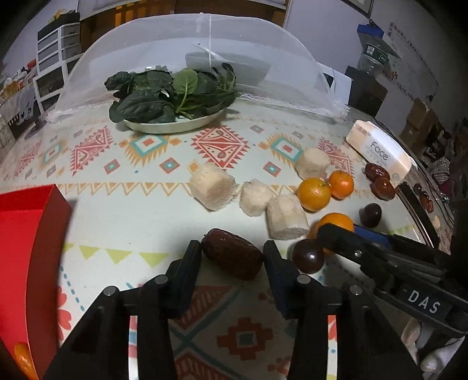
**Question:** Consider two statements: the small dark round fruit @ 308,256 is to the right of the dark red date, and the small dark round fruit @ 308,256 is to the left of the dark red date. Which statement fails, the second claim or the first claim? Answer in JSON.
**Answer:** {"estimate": "the second claim"}

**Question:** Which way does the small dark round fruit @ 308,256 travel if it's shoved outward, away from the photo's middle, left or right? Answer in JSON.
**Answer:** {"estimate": "right"}

